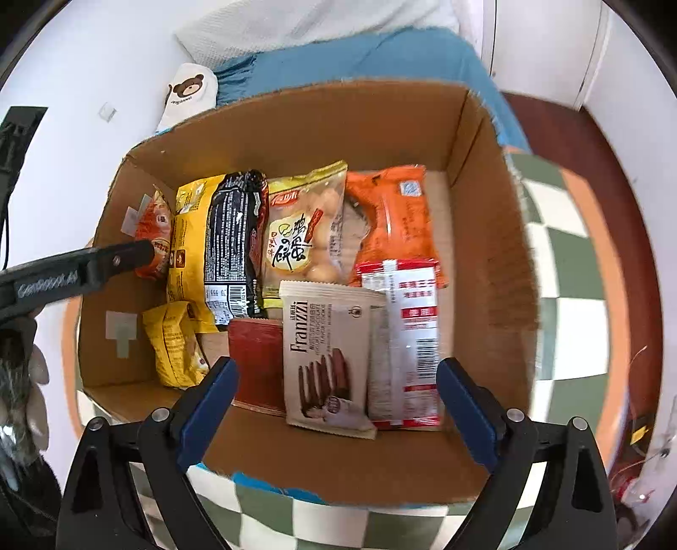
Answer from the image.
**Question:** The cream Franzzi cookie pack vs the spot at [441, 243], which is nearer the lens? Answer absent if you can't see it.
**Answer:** The cream Franzzi cookie pack, I think.

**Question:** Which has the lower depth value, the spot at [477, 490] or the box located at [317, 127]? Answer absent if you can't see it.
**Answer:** I'd say the spot at [477, 490].

